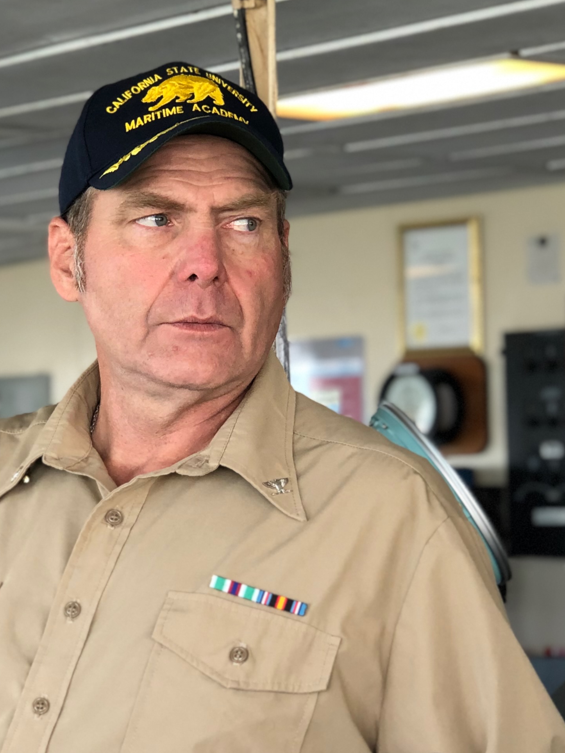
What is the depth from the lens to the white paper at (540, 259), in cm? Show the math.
Opposite edges: (542, 233), (542, 284)
Actual span parallel to the image plane ~ 18.5 cm
Span in the image = 284 - 233 = 51 px
Focal length ~ 1640 px
Depth = focal length * actual span / span in the image = 1640 * 18.5 / 51 = 594.9 cm
